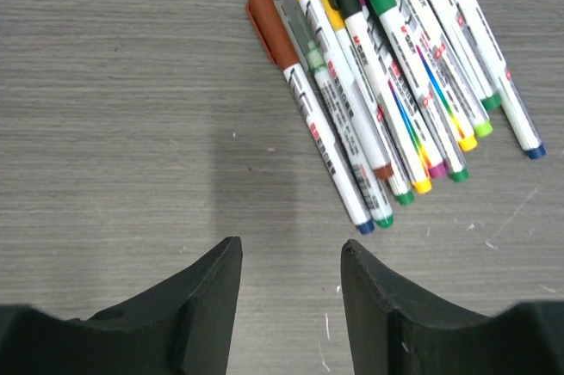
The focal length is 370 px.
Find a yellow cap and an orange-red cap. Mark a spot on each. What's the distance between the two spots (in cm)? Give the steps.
Yellow cap: pixel (468, 142), depth ≈ 20.2 cm
Orange-red cap: pixel (261, 10), depth ≈ 18.5 cm
Gap across the image ≈ 12.8 cm
Depth gap = 20.2 - 18.5 = 1.7 cm
Straight-line distance = √(gap across the image² + depth gap²) = √(12.8² + 1.7²) = 12.9 cm
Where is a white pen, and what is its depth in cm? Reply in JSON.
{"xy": [514, 106], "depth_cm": 20.0}
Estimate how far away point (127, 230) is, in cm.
21.0
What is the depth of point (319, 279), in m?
0.220
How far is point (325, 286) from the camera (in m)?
0.221
